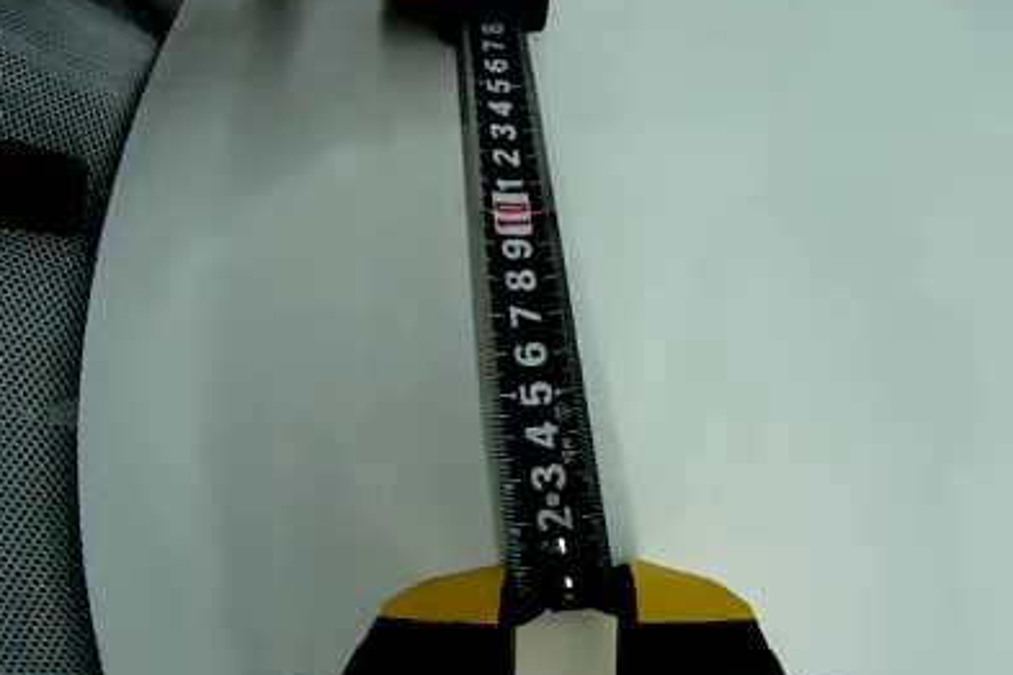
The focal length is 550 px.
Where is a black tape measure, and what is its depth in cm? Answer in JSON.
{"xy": [542, 444], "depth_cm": 11.8}
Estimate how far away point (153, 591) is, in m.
0.123
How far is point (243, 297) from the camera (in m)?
0.156
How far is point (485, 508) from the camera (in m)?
0.132
